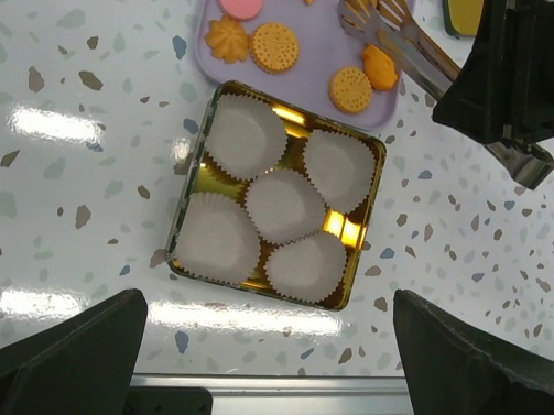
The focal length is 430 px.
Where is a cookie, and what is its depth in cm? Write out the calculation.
Pixel: (274, 46)
Opposite edges: (266, 23), (282, 72)
Apparent size = √((282 - 266)² + (72 - 23)²) = 52 px
True size ≈ 4.9 cm
Distance from the camera = focal length × true size / apparent size = 430 × 4.9 / 52 = 40.5 cm
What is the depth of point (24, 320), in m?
0.356
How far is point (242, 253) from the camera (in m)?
0.399
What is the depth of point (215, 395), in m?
0.413
